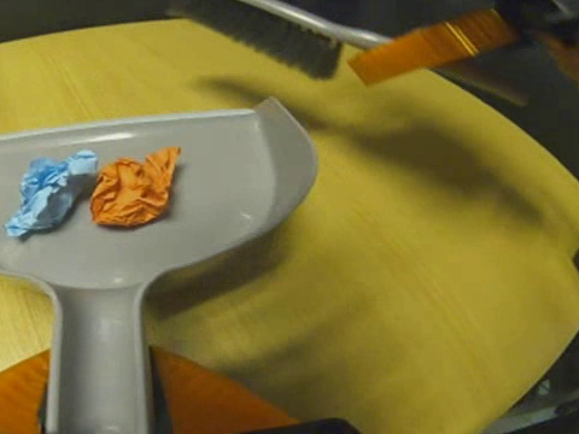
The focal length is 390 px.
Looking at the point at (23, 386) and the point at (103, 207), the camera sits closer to the point at (23, 386).
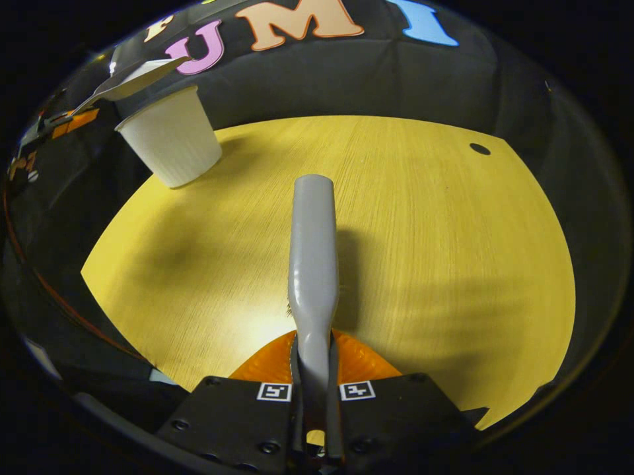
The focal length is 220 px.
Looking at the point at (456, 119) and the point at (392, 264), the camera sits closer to the point at (392, 264).
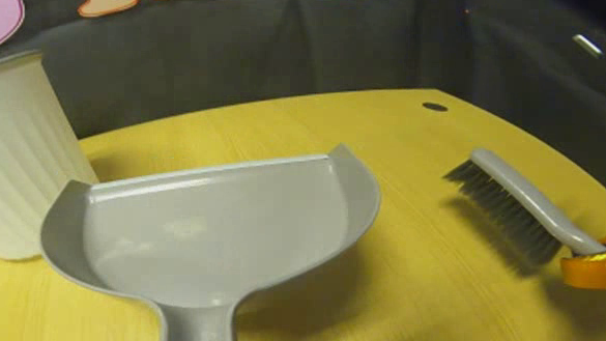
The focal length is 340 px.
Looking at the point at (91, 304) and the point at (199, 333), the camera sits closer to the point at (199, 333).
